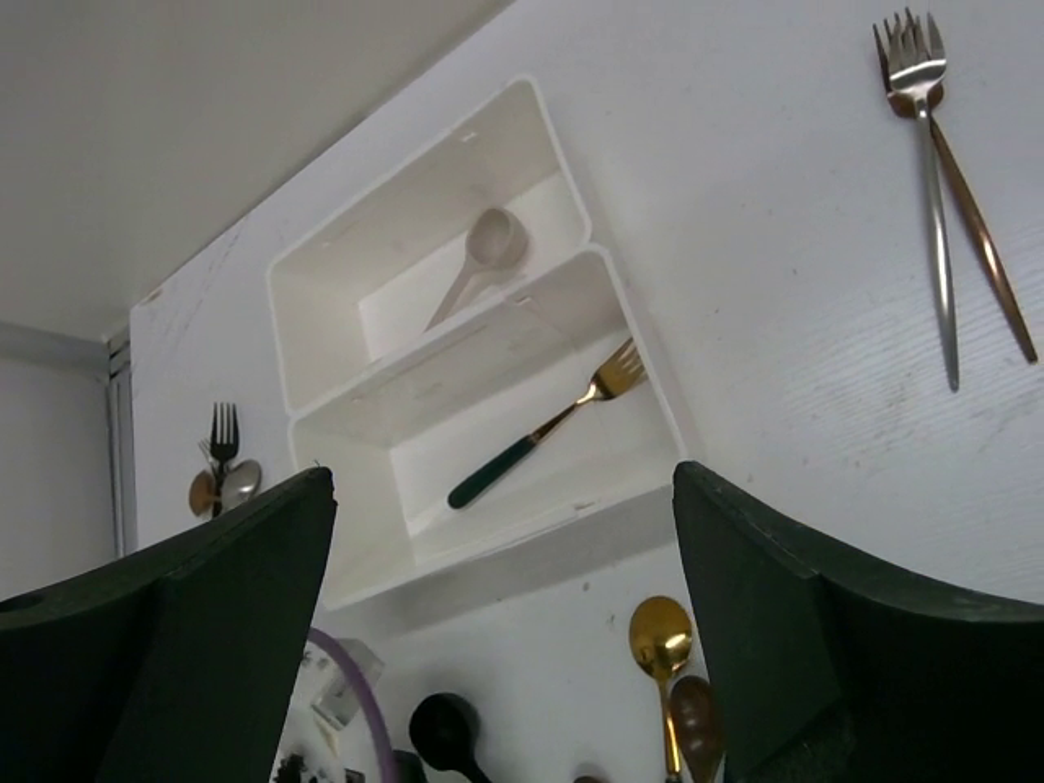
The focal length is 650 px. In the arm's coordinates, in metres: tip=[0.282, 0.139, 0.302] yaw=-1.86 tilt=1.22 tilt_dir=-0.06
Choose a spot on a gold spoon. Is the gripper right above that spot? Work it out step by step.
Gold spoon: pixel (661, 627)
Going straight down, the gripper lands at: (773, 539)
Error right in the image: about -0.071 m
Error up in the image: about -0.049 m
Image right, in the arm's axes = (cos(yaw), sin(yaw)) = (cos(-1.86), sin(-1.86)) = (-0.285, -0.958)
Image up, in the arm's axes = (-sin(yaw), cos(yaw)) = (0.958, -0.285)
Move = error right * image right + error up * image up = -0.071 * (-0.285, -0.958) + (-0.049) * (0.958, -0.285) = (-0.027, 0.082) m
New position = tip + move = (0.282, 0.139) + (-0.027, 0.082) = (0.255, 0.221) m
Length of the move = sqrt((-0.027)^2 + 0.082^2) = 0.086 m
Lined up (within 0.02 m)? 0.086 >= 0.02, so no
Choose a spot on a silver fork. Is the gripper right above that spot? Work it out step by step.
Silver fork: pixel (915, 57)
Going straight down, the gripper lands at: (773, 539)
Error right in the image: about 0.115 m
Error up in the image: about 0.264 m
Image right, in the arm's axes = (cos(yaw), sin(yaw)) = (cos(-1.86), sin(-1.86)) = (-0.285, -0.958)
Image up, in the arm's axes = (-sin(yaw), cos(yaw)) = (0.958, -0.285)
Move = error right * image right + error up * image up = 0.115 * (-0.285, -0.958) + 0.264 * (0.958, -0.285) = (0.220, -0.185) m
New position = tip + move = (0.282, 0.139) + (0.220, -0.185) = (0.502, -0.046) m
Length of the move = sqrt(0.220^2 + (-0.185)^2) = 0.287 m
Lined up (within 0.02 m)? 0.287 >= 0.02, so no
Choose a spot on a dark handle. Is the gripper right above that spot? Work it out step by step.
Dark handle: pixel (516, 452)
Going straight down, the gripper lands at: (773, 539)
Error right in the image: about -0.165 m
Error up in the image: about 0.068 m
Image right, in the arm's axes = (cos(yaw), sin(yaw)) = (cos(-1.86), sin(-1.86)) = (-0.285, -0.958)
Image up, in the arm's axes = (-sin(yaw), cos(yaw)) = (0.958, -0.285)
Move = error right * image right + error up * image up = -0.165 * (-0.285, -0.958) + 0.068 * (0.958, -0.285) = (0.112, 0.139) m
New position = tip + move = (0.282, 0.139) + (0.112, 0.139) = (0.394, 0.278) m
Length of the move = sqrt(0.112^2 + 0.139^2) = 0.179 m
Lined up (within 0.02 m)? 0.179 >= 0.02, so no
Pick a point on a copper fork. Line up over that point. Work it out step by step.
Copper fork: pixel (901, 105)
Going straight down, the gripper lands at: (773, 539)
Error right in the image: about 0.103 m
Error up in the image: about 0.242 m
Image right, in the arm's axes = (cos(yaw), sin(yaw)) = (cos(-1.86), sin(-1.86)) = (-0.285, -0.958)
Image up, in the arm's axes = (-sin(yaw), cos(yaw)) = (0.958, -0.285)
Move = error right * image right + error up * image up = 0.103 * (-0.285, -0.958) + 0.242 * (0.958, -0.285) = (0.202, -0.168) m
New position = tip + move = (0.282, 0.139) + (0.202, -0.168) = (0.484, -0.029) m
Length of the move = sqrt(0.202^2 + (-0.168)^2) = 0.263 m
Already lined up (within 0.02 m)? 0.263 >= 0.02, so no
